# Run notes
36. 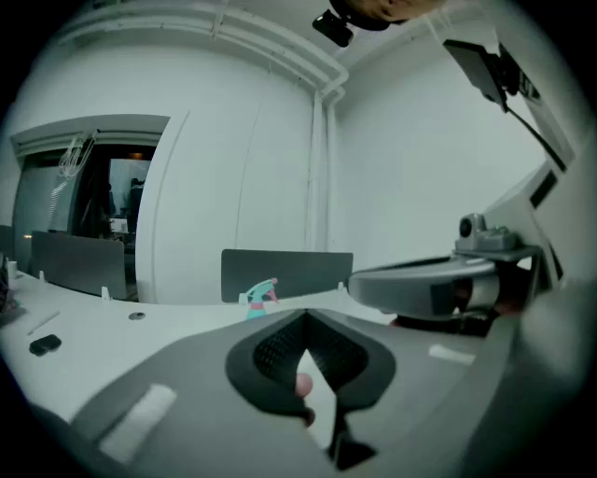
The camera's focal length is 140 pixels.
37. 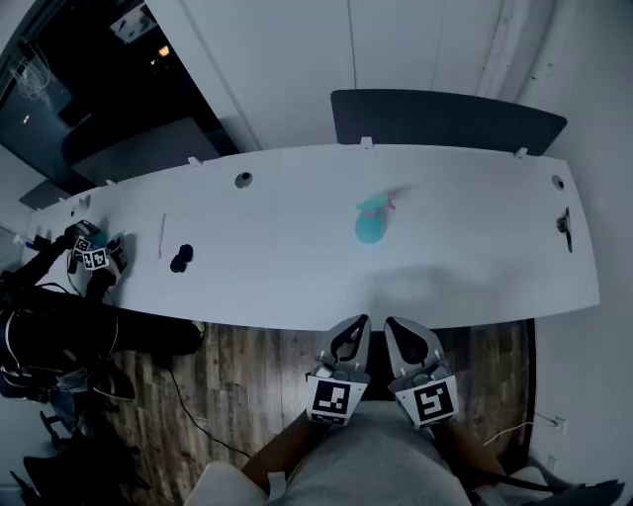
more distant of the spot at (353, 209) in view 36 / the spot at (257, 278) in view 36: the spot at (353, 209) in view 36
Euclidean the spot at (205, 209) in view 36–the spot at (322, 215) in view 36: 0.911 metres
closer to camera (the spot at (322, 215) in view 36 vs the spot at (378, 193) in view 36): the spot at (378, 193) in view 36
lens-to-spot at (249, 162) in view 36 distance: 0.903 metres
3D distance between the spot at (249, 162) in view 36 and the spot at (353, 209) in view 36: 0.868 metres
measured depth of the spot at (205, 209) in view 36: 0.761 metres
